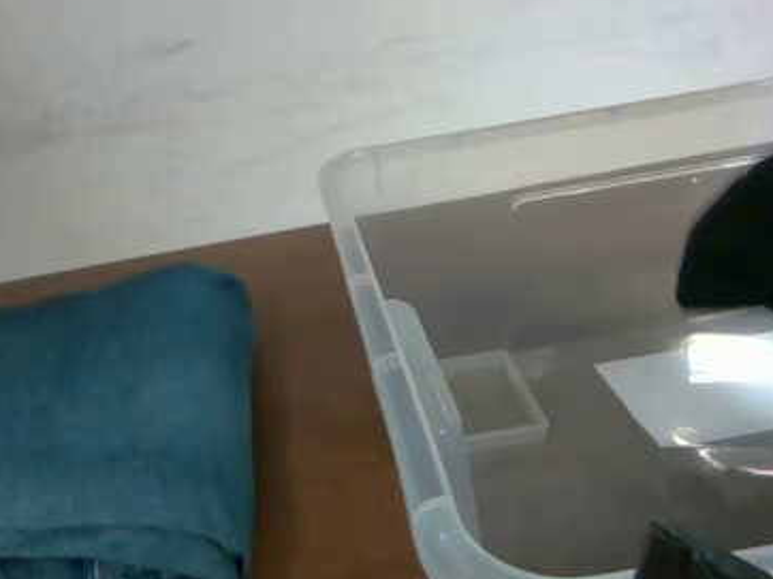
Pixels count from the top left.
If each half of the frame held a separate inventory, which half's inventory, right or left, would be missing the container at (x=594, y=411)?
Left.
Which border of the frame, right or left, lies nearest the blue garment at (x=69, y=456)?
Left.
